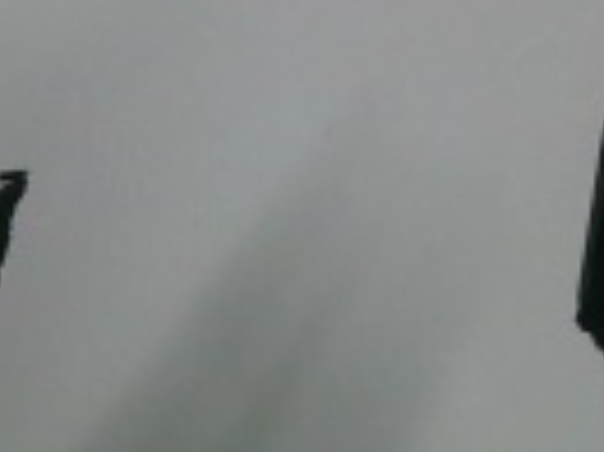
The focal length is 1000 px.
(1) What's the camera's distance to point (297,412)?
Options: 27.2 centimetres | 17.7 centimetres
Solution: 17.7 centimetres
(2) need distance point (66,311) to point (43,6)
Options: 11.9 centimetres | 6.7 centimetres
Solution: 6.7 centimetres
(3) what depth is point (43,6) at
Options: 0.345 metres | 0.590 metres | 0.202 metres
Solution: 0.202 metres
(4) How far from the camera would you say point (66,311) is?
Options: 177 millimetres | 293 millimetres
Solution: 177 millimetres
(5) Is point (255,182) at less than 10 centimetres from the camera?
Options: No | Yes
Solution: No
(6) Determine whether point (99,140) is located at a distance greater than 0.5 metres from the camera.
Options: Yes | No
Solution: No
